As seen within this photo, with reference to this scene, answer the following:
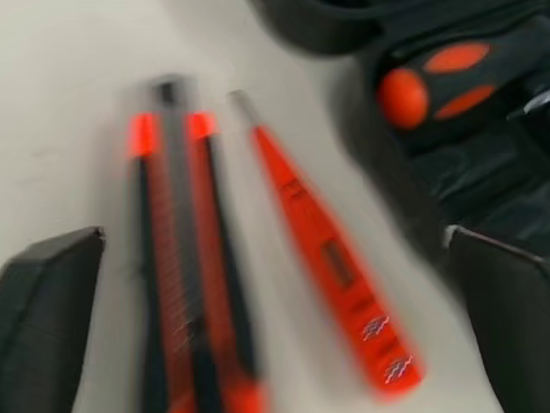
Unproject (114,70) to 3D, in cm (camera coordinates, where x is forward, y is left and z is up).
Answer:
(18.6, 5.8, 4.9)

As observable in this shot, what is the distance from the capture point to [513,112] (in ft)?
0.68

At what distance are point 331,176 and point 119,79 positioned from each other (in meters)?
0.08

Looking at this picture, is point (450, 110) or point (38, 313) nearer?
point (38, 313)

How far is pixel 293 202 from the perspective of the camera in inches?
7.13

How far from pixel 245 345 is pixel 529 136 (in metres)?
0.14

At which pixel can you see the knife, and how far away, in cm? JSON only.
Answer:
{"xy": [190, 322], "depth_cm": 14.6}

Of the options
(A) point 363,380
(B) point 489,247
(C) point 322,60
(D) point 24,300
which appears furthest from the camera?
(C) point 322,60

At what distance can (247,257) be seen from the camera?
169 mm

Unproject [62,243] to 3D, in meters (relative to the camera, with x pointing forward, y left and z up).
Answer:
(0.086, 0.036, -0.006)

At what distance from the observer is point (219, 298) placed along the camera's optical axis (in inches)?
5.92

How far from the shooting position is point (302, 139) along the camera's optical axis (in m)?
0.19

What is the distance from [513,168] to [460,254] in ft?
0.34

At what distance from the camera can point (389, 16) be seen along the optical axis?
19.9 cm

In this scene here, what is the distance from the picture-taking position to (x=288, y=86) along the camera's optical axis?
20.0 centimetres

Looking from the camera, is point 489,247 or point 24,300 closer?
point 24,300

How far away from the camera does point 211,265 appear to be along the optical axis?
0.15m

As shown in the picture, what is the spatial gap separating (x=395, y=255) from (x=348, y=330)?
33mm
